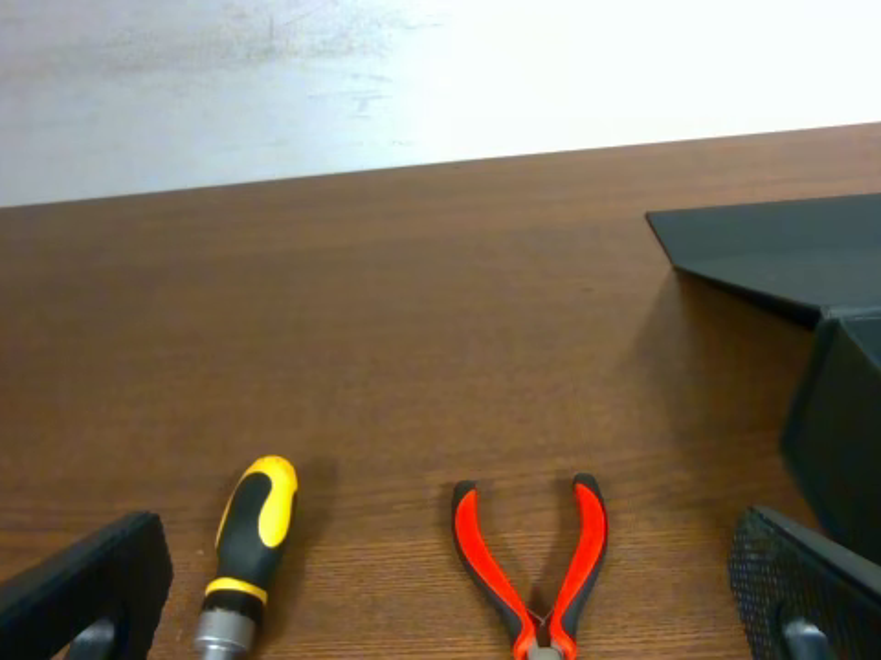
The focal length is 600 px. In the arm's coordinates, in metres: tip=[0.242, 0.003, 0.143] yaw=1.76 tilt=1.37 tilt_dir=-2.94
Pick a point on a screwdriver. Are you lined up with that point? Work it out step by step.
Screwdriver: at (256, 549)
Going straight down, the gripper lands: below the picture
Error right in the picture: about -0.091 m
Error up in the picture: about 0.083 m
Picture right, in the arm's axes = (cos(yaw), sin(yaw)) = (cos(1.76), sin(1.76)) = (-0.188, 0.982)
Picture up, in the arm's axes = (-sin(yaw), cos(yaw)) = (-0.982, -0.188)
Move = error right * picture right + error up * picture up = -0.091 * (-0.188, 0.982) + 0.083 * (-0.982, -0.188) = (-0.064, -0.105) m
Goal = tip + move = (0.242, 0.003) + (-0.064, -0.105) = (0.178, -0.102) m
Distance to move = sqrt((-0.064)^2 + (-0.105)^2) = 0.123 m
Lined up (within 0.02 m)? 0.123 >= 0.02, so no
